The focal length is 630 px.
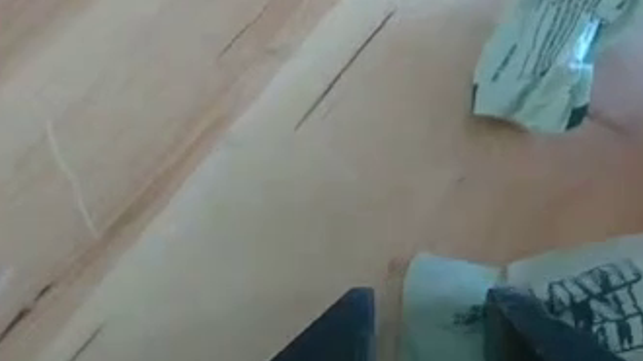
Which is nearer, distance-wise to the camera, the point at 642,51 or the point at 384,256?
the point at 384,256

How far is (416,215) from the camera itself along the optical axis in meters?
0.117

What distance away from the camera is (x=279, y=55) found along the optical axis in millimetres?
134

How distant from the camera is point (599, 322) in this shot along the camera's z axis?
0.312ft

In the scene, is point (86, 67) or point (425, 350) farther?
point (86, 67)

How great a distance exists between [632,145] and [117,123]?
0.332ft

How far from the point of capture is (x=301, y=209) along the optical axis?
0.385ft

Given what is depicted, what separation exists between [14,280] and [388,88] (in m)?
0.077

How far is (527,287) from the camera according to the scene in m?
0.102

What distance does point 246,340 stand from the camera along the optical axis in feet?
0.348

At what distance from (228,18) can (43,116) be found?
0.042 m

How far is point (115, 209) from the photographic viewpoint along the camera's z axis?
0.387 ft

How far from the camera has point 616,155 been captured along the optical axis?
0.122 m

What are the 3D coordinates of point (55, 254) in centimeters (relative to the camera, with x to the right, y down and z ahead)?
(-4.6, 1.3, 11.4)

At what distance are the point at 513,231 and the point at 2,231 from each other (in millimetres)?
91

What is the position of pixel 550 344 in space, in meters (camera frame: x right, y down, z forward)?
(0.030, 0.022, 0.081)

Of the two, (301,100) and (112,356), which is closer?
(112,356)

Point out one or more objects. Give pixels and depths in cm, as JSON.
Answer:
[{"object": "crumpled wrapper", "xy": [567, 28], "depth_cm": 12.7}]
